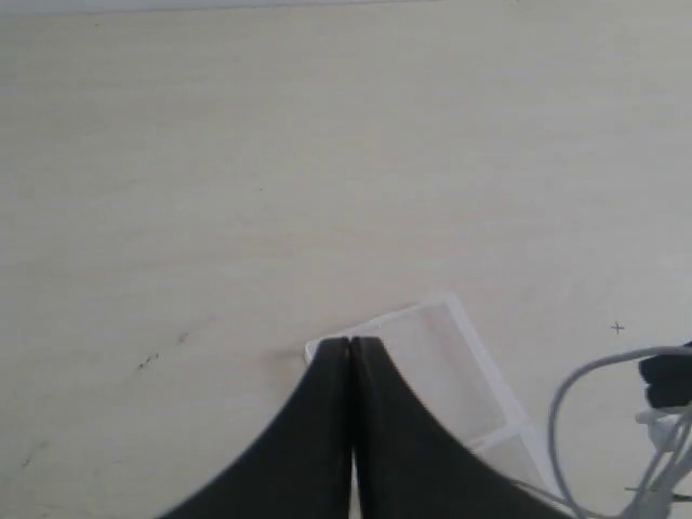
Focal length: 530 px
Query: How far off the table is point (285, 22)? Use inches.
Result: 0.0
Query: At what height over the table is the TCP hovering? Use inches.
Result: 8.7
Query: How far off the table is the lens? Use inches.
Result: 13.3
